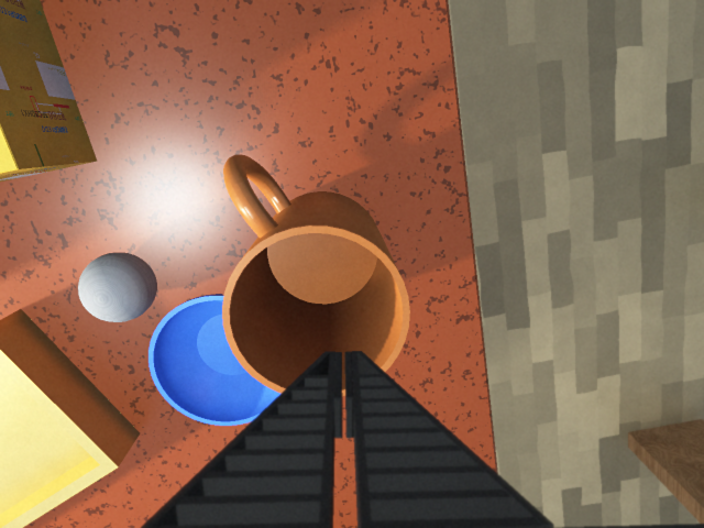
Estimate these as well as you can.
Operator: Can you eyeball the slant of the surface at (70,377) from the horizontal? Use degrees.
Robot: Approx. 90 deg
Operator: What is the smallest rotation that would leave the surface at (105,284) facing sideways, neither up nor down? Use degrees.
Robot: Approx. 66 deg
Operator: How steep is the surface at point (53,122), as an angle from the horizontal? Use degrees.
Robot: Approx. 90 deg
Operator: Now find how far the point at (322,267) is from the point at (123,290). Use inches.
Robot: Approx. 4.7 inches
